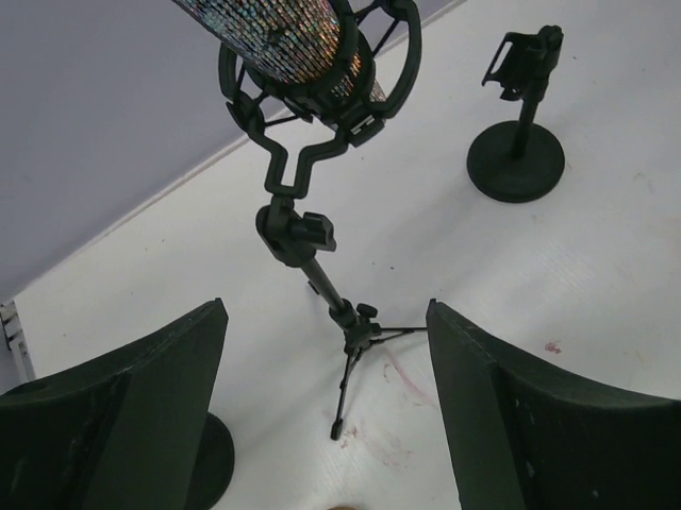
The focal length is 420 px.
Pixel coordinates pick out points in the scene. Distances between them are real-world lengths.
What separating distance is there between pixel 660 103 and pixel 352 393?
0.525m

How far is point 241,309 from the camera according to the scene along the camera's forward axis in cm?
52.1

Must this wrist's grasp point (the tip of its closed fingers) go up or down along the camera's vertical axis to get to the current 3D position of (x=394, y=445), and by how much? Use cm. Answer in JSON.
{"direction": "down", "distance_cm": 17.5}

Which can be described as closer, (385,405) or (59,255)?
(385,405)

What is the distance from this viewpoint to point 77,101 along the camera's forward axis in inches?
18.12

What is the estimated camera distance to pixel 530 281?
469 millimetres

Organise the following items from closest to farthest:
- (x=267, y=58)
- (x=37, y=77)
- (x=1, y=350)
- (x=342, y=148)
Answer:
(x=267, y=58) < (x=342, y=148) < (x=37, y=77) < (x=1, y=350)

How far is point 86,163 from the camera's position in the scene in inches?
20.53

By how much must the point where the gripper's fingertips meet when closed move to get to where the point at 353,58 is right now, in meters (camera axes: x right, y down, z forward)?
(0.011, -0.106, 0.031)

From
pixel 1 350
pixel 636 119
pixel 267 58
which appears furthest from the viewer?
pixel 1 350

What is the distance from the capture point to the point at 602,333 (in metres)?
0.435

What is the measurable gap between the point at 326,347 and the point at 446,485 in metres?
0.187

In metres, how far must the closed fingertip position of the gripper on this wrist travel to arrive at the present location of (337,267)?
0.370

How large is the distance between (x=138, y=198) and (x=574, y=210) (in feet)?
1.928

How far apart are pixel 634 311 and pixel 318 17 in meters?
0.450

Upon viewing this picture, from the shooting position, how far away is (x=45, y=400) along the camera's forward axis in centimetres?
6.5

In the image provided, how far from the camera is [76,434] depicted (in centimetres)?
6.7

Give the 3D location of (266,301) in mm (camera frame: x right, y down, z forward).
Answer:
(-95, 51, 519)

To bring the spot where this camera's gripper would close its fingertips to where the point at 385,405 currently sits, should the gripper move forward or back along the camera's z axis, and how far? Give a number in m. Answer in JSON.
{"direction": "forward", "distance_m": 0.299}

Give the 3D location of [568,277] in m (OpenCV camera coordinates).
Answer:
(0.252, 0.020, 0.462)

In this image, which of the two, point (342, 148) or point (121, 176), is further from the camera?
point (121, 176)

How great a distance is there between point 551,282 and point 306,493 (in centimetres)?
35.0

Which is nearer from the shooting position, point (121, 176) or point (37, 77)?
point (37, 77)

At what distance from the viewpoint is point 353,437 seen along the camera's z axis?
0.442 metres

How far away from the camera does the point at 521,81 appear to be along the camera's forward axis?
0.358 metres

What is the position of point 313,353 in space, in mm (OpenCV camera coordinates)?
(-35, 108, 484)

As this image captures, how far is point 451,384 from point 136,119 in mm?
537
